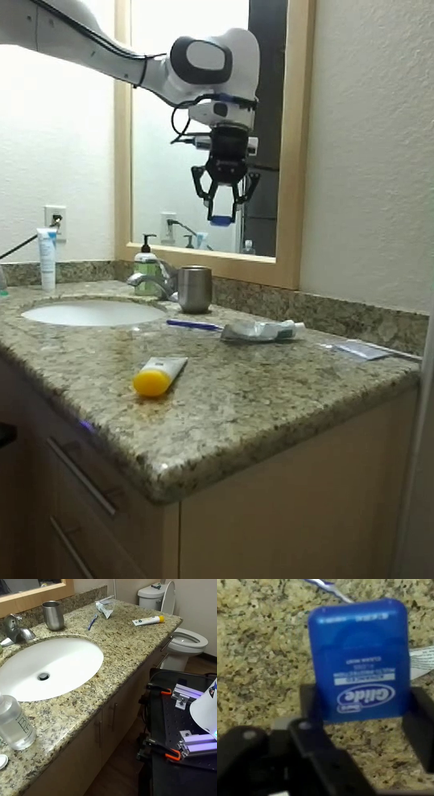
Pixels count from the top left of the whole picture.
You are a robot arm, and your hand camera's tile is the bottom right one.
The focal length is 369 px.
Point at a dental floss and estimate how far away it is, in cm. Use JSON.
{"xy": [361, 655], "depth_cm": 15.5}
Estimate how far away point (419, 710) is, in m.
0.154
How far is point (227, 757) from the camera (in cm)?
10.8
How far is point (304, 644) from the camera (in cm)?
40.1
